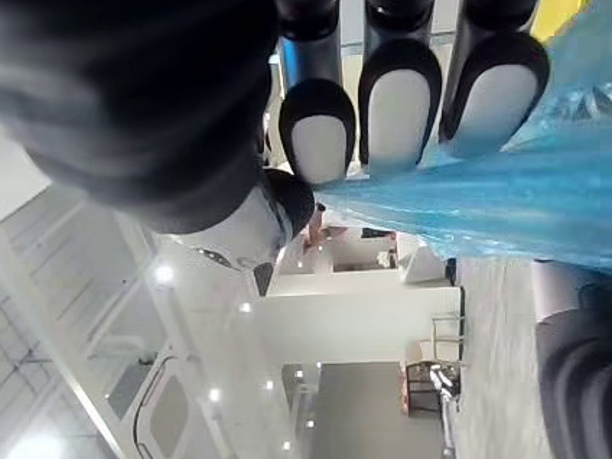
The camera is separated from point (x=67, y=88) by 0.054 m.
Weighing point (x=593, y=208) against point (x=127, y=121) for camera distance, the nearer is point (x=127, y=121).
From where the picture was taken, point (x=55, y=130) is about 0.063 m away.
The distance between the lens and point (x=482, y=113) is 0.099 m.
